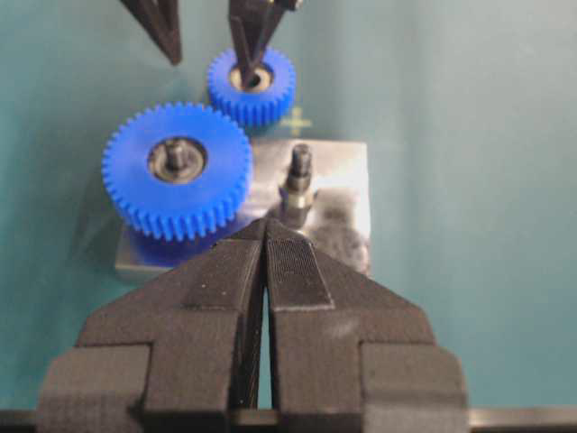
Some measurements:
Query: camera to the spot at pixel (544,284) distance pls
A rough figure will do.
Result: Its depth is about 0.35 meters.
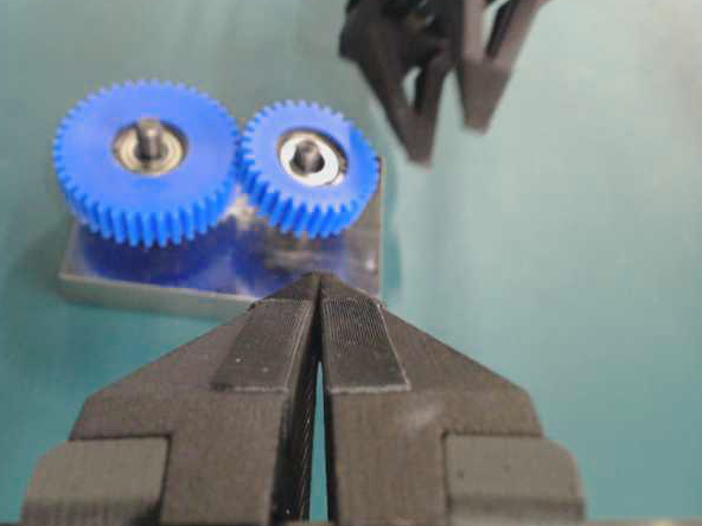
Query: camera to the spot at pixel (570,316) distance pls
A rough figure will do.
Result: Its depth is about 0.40 meters.
